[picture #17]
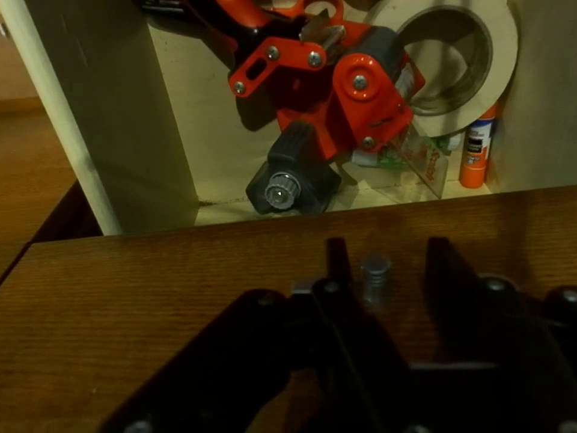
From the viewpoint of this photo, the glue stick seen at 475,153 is 15.5 inches away.
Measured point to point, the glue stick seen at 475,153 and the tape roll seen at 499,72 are 3.2 inches apart.
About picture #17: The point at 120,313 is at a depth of 7.3 inches.
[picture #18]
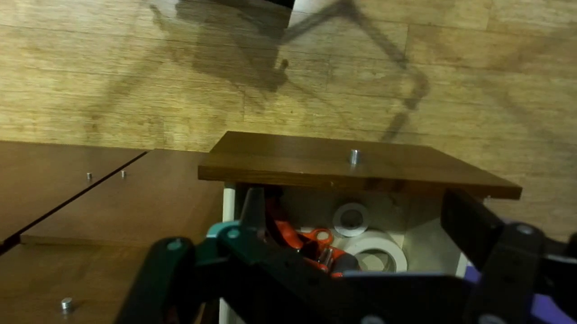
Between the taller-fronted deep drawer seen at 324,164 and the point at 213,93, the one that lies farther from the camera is the point at 213,93.
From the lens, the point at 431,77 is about 53.4 inches away.
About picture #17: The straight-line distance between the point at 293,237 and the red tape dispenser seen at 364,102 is 4.7 inches.
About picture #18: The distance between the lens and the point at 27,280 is 19.2 inches.
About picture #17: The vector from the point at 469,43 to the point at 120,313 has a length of 12.7 inches.
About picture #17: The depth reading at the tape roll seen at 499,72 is 13.1 inches.
